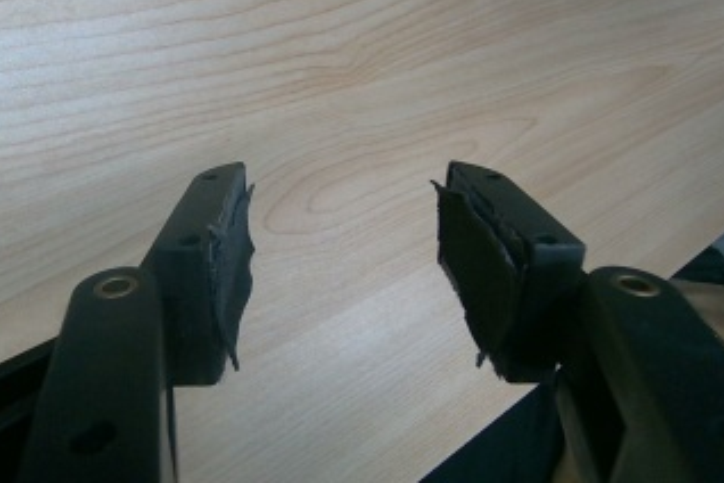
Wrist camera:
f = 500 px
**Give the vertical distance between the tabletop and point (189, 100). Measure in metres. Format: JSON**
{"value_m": 0.000}

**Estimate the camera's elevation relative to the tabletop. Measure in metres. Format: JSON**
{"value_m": 0.194}

